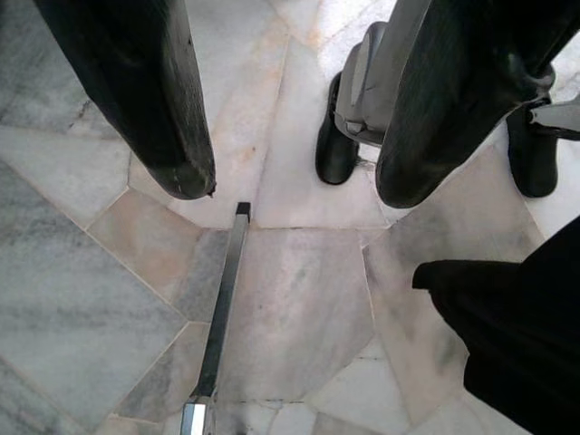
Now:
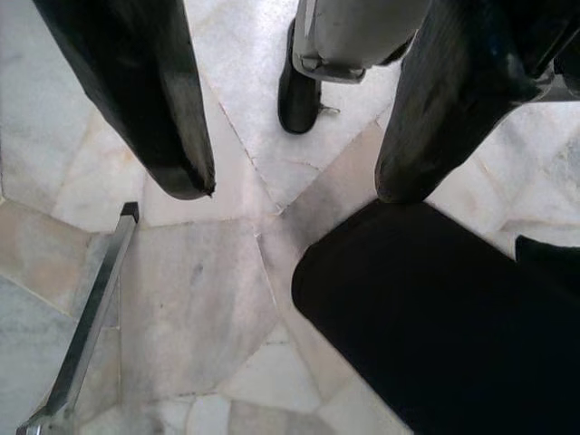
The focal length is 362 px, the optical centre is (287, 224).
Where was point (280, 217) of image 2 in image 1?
[388, 231]
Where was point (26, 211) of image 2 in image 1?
[146, 201]
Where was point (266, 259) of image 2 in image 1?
[370, 272]
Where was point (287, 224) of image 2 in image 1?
[394, 239]
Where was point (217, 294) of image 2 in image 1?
[315, 301]
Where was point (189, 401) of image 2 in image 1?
[276, 408]
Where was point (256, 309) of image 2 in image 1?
[353, 321]
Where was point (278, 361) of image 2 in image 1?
[369, 377]
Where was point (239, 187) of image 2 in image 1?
[351, 197]
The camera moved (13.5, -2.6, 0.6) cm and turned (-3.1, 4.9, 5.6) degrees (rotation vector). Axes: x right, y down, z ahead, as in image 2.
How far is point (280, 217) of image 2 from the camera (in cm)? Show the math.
Match in image 1: (388, 231)
Lens distortion: small
With the camera's turn undone = (388, 231) rotated by (3.1, -4.9, -5.6) degrees = (355, 203)
Disparity in x = 355 - 280 = 75 px
Pixels from centre = 355 - 287 = 68 px
Depth = (focal length · move right - pixels from centre · move ahead) / disparity = (362 · 13.5 - 68 · 0.6) / 75 = (4887 - 40.8) / 75 = 4846.2 / 75 = 64.6 cm
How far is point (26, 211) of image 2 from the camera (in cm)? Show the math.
Match in image 1: (146, 201)
Lens distortion: small
With the camera's turn undone = (146, 201) rotated by (3.1, -4.9, -5.6) degrees = (106, 196)
Disparity in x = 106 - 26 = 80 px
Pixels from centre = 106 - 287 = -181 px
Depth = (focal length · move right - pixels from centre · move ahead) / disparity = (362 · 13.5 - (-181) · 0.6) / 80 = (4887 - (-108.6)) / 80 = 4995.6 / 80 = 62.4 cm
